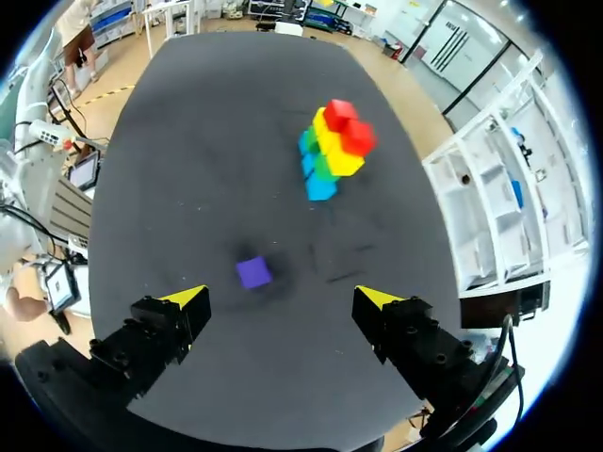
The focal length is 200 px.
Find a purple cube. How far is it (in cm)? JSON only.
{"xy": [254, 273], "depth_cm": 20.7}
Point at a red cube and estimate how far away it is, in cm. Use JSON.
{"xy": [340, 112], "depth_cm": 19.8}
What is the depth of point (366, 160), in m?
0.342
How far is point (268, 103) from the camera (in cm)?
33.6
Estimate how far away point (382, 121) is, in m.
0.404
